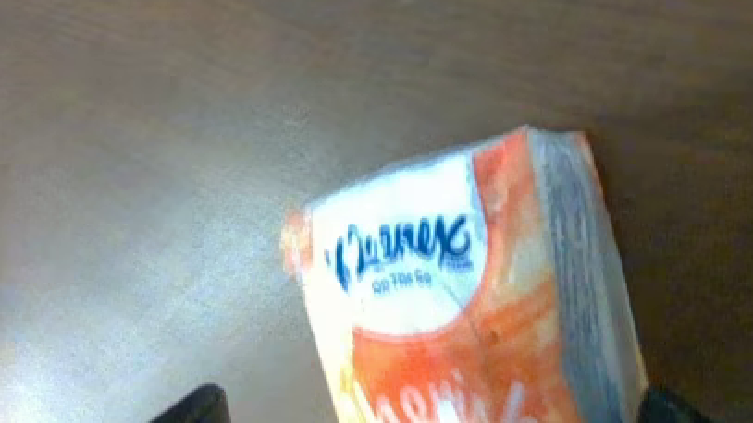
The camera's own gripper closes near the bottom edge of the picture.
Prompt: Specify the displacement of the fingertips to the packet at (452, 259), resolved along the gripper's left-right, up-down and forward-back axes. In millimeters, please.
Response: 4 right, 27 up, 3 forward

